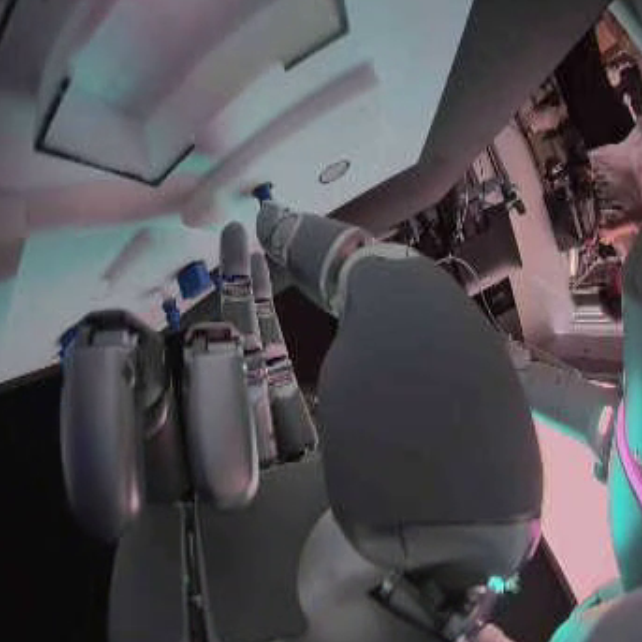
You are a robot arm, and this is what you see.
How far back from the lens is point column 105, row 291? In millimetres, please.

131 millimetres.

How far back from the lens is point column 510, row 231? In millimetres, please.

1217 millimetres.

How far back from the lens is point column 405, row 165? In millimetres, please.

220 millimetres.

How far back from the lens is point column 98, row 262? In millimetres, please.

102 millimetres.

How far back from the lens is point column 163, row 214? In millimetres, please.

105 millimetres.

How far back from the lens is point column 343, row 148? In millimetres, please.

135 millimetres.

